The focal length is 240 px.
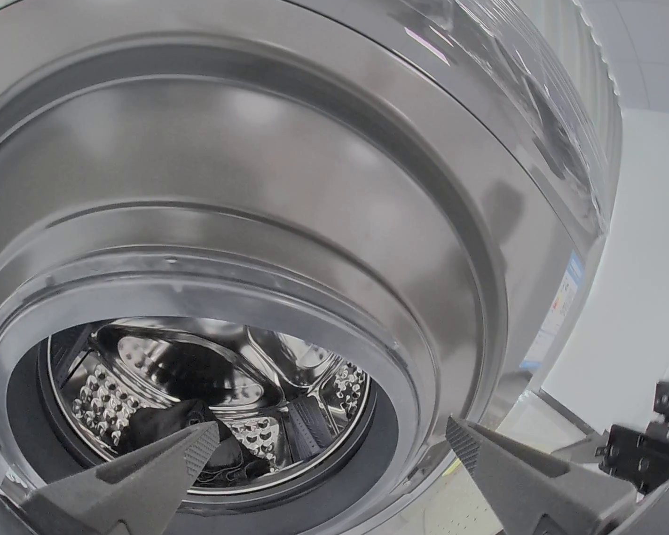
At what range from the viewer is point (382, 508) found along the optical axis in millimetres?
191

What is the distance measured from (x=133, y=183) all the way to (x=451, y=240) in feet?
0.42

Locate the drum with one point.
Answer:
(107, 397)

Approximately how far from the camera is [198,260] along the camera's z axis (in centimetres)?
7.8

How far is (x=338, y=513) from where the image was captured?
0.553ft

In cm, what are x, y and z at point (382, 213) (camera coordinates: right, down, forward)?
(1.9, -2.2, 9.6)

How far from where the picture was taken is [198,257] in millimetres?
78

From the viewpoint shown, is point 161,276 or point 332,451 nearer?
point 161,276

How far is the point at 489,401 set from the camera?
17.1cm

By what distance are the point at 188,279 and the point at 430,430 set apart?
206mm

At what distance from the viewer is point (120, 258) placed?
2.63 inches

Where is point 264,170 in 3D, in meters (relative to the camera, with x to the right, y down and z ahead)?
(-0.023, -0.033, 0.079)

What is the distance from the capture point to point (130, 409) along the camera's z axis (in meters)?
0.28

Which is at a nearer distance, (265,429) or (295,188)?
(295,188)

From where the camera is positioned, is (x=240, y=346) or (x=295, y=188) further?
(x=240, y=346)

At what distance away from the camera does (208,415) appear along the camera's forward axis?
1.140 feet

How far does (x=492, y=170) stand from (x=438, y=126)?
3.7 cm
